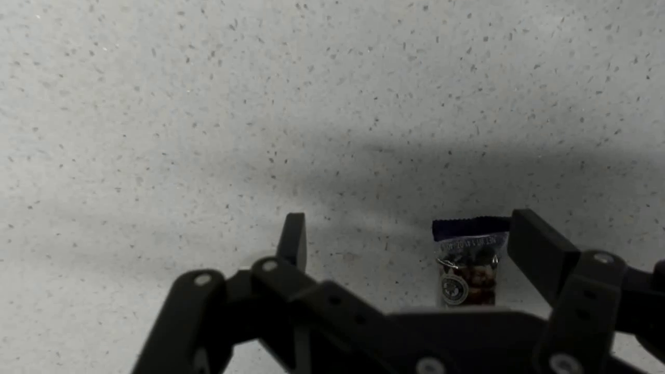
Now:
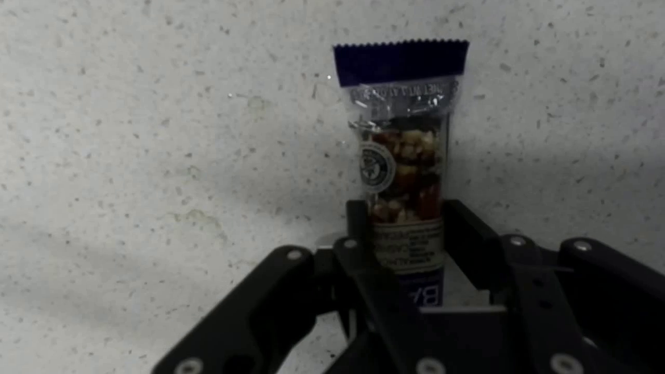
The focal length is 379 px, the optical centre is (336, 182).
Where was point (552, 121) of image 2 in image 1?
hidden
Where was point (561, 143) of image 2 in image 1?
hidden
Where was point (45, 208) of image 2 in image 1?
hidden
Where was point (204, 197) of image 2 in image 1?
hidden
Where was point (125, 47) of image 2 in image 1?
[263, 233]
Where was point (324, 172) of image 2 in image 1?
[395, 292]
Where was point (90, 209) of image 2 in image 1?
hidden
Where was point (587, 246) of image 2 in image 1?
on the gripper
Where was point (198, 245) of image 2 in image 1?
hidden
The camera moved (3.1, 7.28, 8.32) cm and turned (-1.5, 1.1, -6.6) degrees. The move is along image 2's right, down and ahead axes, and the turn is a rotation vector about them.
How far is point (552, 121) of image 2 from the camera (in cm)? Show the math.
In image 1: hidden, so can't triangulate
Depth ≈ 15.2 cm
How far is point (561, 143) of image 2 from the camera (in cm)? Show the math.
In image 1: hidden, so can't triangulate
Depth ≈ 15.5 cm
